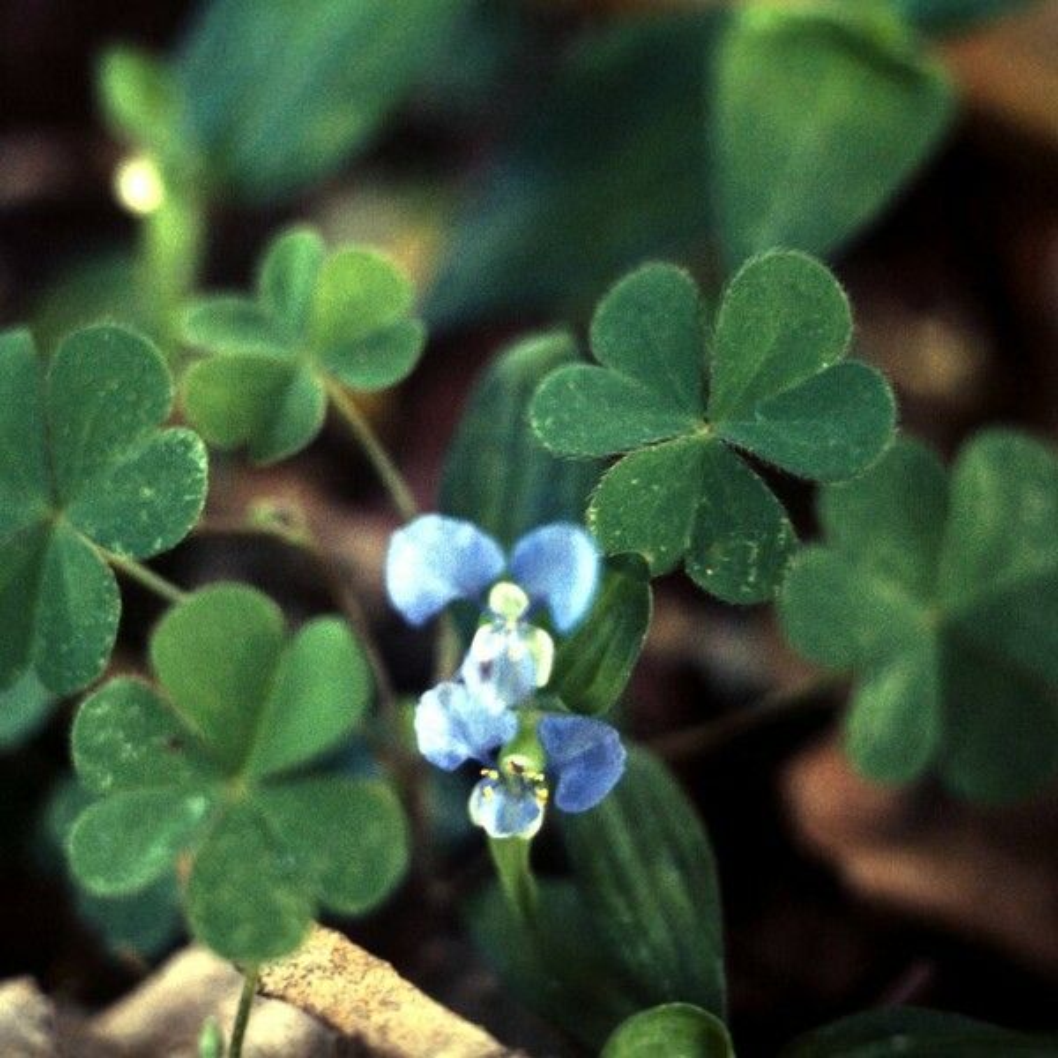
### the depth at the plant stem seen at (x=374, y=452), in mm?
185 millimetres

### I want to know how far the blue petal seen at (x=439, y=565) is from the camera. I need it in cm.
16.2 centimetres

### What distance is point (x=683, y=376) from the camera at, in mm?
168 millimetres

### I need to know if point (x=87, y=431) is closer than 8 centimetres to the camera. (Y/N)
N

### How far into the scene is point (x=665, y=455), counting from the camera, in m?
0.165 metres

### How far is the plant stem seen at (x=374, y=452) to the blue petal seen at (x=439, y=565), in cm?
2.5 centimetres

